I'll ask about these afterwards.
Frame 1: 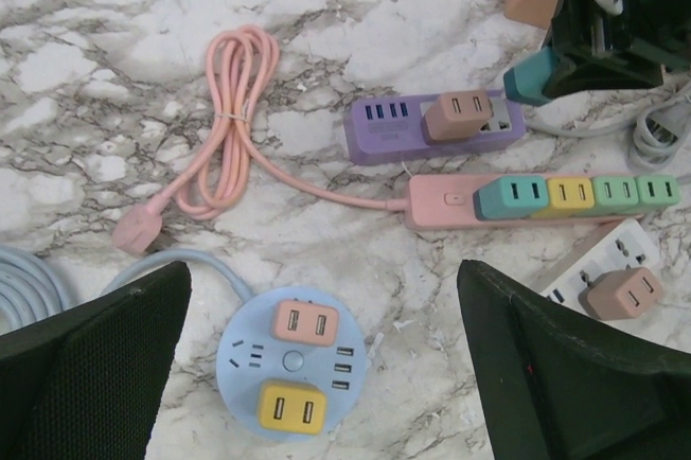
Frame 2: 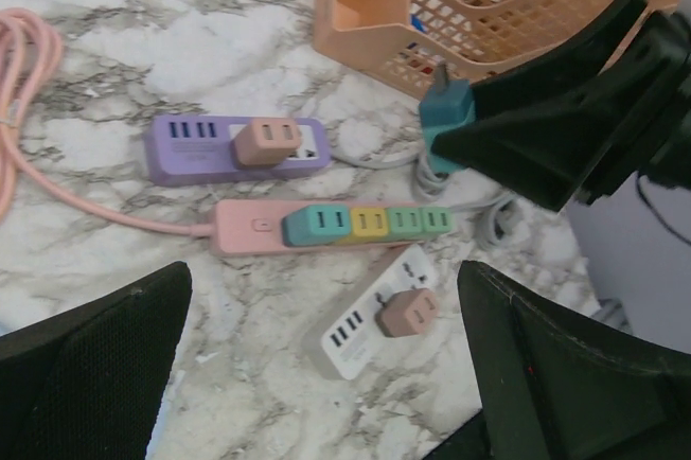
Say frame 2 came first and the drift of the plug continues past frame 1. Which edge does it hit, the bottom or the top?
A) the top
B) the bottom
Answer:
A)
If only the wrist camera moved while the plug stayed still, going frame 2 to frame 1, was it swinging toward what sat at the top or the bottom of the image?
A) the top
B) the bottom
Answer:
B)
